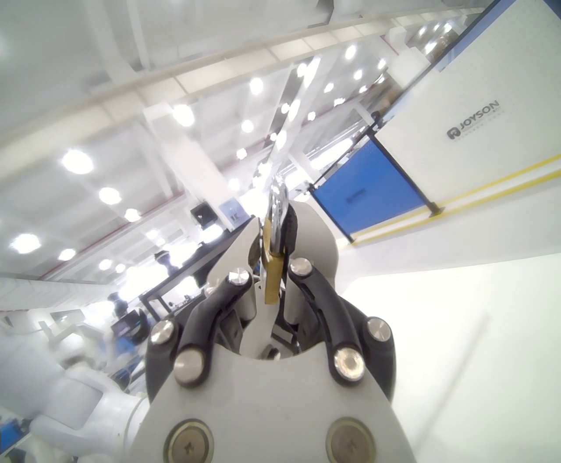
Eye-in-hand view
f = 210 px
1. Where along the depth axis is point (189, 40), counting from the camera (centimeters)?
272.5 centimeters
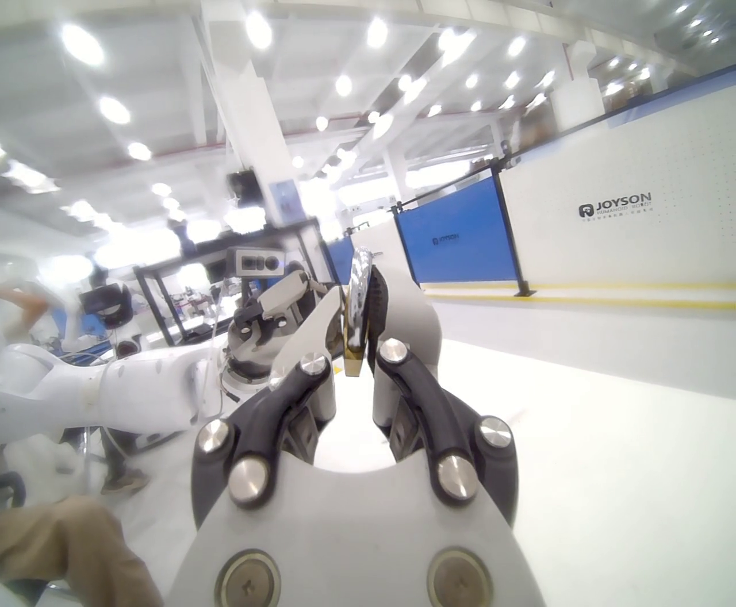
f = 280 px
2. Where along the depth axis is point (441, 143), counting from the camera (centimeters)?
565.5 centimeters
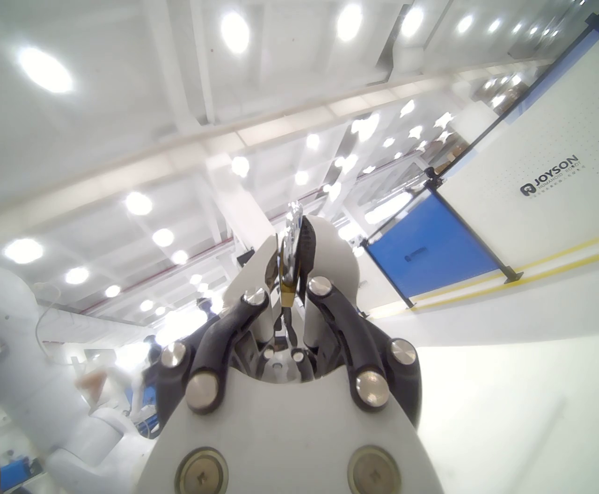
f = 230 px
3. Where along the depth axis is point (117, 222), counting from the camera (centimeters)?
339.8 centimeters
